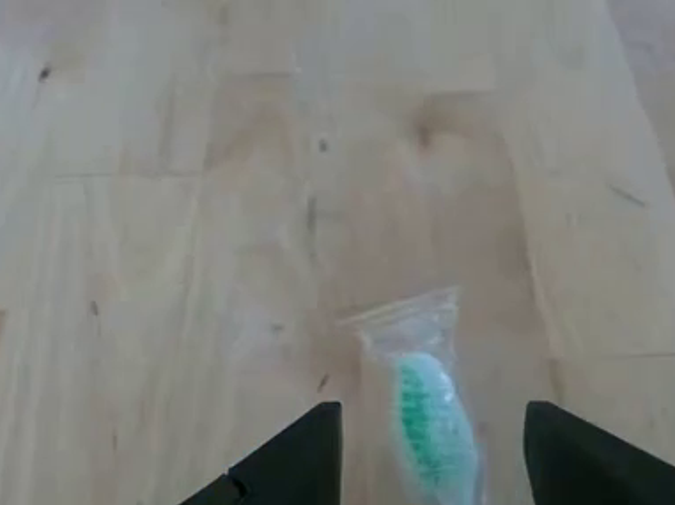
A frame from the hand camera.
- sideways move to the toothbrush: Right by 0.2 cm.
